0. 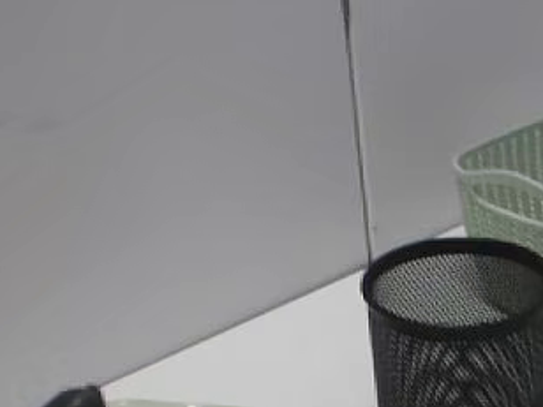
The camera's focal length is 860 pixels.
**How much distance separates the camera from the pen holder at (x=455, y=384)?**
33.7 centimetres

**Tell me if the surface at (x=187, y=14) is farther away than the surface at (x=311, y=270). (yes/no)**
no

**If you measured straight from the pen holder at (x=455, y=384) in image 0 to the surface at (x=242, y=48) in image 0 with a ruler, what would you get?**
26.0 centimetres

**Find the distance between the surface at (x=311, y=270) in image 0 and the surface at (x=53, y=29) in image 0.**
23.8 centimetres

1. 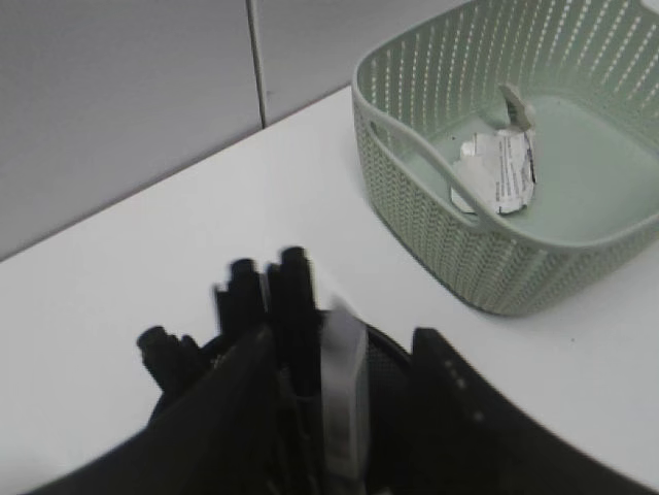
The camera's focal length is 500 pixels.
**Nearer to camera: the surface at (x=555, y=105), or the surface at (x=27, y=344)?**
the surface at (x=27, y=344)

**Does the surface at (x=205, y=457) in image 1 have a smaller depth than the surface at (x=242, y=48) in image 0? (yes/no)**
yes

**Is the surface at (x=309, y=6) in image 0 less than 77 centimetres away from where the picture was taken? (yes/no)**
yes

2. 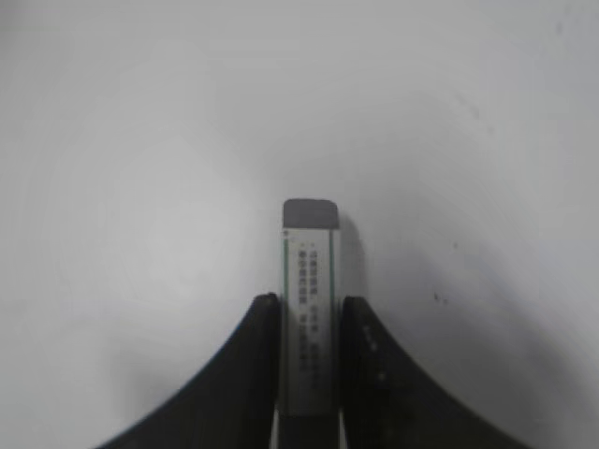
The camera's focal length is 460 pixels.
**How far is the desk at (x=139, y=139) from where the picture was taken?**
15.5 centimetres

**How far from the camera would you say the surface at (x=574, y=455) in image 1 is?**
7.0 centimetres

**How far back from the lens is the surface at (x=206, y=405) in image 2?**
7.2 centimetres

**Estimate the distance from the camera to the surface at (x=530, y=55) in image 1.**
33.9 centimetres

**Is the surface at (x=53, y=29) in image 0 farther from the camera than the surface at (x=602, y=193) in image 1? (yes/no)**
yes

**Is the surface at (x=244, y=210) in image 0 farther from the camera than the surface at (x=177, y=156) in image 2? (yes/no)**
yes

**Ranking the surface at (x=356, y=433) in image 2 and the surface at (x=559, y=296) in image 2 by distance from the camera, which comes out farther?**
the surface at (x=559, y=296) in image 2

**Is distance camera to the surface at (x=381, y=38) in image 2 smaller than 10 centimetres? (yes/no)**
no

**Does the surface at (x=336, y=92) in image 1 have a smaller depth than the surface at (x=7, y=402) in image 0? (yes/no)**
yes

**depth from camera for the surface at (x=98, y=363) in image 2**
14.5 centimetres

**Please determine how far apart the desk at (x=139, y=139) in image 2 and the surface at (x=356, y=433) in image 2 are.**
11.3 centimetres

